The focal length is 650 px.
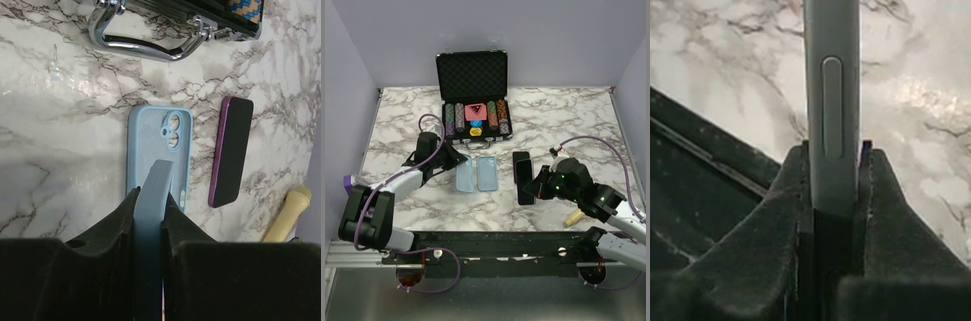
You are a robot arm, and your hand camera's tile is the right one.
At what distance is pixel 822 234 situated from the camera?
100mm

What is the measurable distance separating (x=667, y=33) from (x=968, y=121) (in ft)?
0.75

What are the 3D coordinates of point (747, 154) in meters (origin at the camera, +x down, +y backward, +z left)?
(-0.004, -0.406, 0.038)

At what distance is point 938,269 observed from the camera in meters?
0.08

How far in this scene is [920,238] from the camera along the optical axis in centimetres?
9.3

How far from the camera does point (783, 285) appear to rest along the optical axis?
7.8cm

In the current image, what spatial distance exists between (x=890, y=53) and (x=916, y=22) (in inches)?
0.86

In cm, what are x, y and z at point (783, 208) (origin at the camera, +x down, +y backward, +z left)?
(0.8, -10.8, 0.4)

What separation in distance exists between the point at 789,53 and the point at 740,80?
0.04 metres

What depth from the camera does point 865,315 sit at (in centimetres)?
3.4

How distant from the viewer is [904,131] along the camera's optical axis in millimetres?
325

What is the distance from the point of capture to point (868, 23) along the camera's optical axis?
0.33 meters

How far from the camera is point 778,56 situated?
0.37m

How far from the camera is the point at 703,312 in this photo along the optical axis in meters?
0.04

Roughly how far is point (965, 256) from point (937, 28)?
0.11m

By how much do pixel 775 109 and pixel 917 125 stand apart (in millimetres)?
97

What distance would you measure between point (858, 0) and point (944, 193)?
9.37 inches

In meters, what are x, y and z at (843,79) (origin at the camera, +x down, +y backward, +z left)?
(-0.012, -0.094, -0.005)
